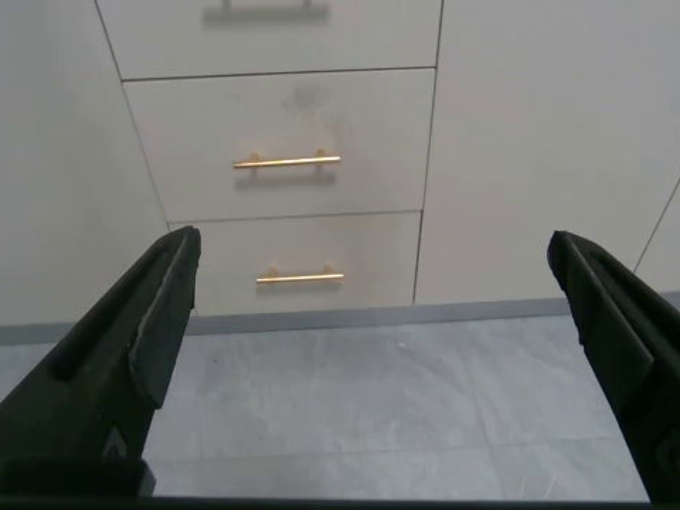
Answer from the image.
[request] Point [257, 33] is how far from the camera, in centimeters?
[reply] It's 55.7 centimeters away.
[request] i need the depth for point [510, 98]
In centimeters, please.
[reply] It's roughly 62.8 centimeters from the lens.
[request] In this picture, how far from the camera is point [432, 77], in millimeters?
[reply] Roughly 601 millimeters.
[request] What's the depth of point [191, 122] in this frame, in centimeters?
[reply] Depth: 63.0 centimeters.
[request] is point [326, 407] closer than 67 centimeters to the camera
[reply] Nope
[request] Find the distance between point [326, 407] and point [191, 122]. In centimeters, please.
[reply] Looks like 53.9 centimeters.
